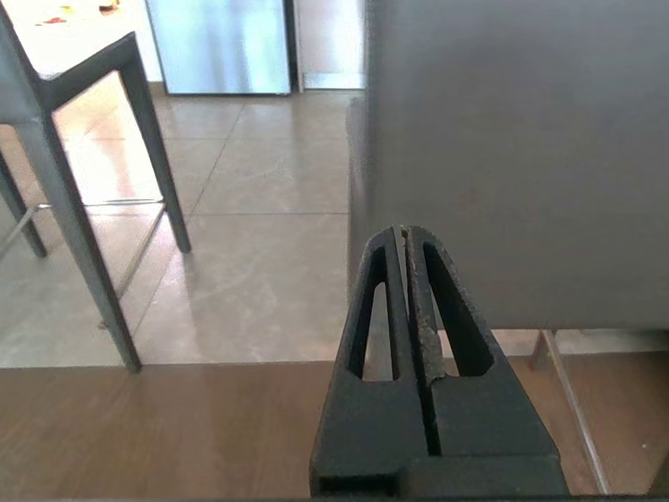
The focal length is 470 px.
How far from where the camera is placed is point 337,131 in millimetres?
2074

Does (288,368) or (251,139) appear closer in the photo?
(288,368)

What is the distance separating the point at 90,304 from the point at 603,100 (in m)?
1.212

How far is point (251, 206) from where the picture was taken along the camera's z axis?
5.081 ft

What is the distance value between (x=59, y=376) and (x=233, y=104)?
1699 mm

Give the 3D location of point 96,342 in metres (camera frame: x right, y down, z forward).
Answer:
(-0.530, 0.205, 1.072)

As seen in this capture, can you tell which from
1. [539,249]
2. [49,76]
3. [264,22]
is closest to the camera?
[539,249]

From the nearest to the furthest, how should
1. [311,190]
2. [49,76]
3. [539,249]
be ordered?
[539,249] → [49,76] → [311,190]

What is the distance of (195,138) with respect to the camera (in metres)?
2.018

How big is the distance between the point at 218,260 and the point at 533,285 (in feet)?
3.599

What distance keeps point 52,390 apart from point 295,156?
46.66 inches

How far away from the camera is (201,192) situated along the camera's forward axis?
1.637m

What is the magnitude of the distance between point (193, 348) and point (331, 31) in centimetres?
188.5

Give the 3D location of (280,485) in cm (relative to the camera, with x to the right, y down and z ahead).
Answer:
(-9.1, 40.1, 79.2)

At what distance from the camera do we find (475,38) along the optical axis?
226mm

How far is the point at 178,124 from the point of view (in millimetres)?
2154

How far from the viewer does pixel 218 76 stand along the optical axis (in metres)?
2.417

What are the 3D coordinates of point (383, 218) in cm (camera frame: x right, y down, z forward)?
(3.2, -2.0, 28.7)

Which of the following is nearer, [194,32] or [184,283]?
[184,283]

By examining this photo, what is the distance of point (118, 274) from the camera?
1277mm

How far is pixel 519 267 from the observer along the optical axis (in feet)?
1.010

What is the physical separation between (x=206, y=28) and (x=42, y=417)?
1946 mm
